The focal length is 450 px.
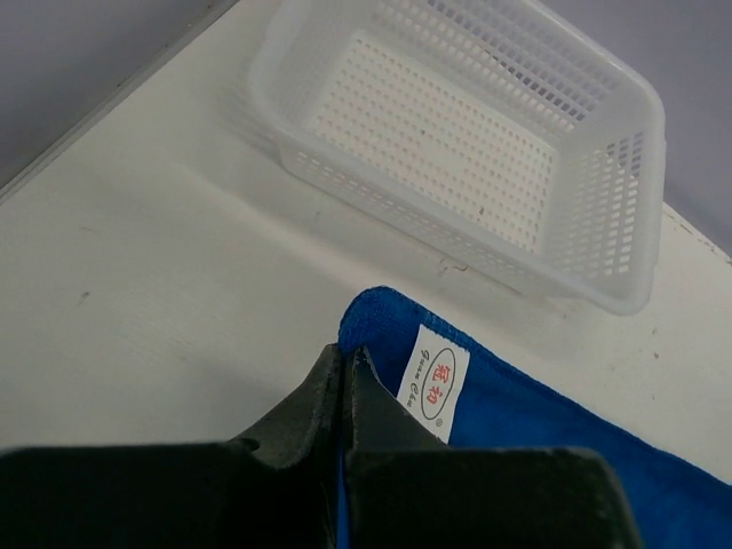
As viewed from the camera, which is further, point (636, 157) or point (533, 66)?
point (533, 66)

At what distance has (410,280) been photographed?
40.0cm

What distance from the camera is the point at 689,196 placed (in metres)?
0.561

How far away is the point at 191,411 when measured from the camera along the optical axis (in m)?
0.307

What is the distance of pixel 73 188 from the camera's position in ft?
1.051

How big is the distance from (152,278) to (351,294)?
0.152 m

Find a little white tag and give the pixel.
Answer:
(432, 383)

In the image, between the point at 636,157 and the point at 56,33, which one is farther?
the point at 636,157

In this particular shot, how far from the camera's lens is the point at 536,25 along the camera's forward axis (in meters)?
0.417

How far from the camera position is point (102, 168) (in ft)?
1.087

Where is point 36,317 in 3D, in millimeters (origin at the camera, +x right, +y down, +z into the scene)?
(-222, 26, 290)

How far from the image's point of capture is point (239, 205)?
0.362 m

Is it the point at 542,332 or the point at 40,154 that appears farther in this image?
the point at 542,332

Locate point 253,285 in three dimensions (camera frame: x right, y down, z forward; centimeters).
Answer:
(-9.4, 0.6, 34.7)

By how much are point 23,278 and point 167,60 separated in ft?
0.696

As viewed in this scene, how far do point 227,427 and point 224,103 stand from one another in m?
0.266

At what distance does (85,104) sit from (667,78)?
1.811 ft

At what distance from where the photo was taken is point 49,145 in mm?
324
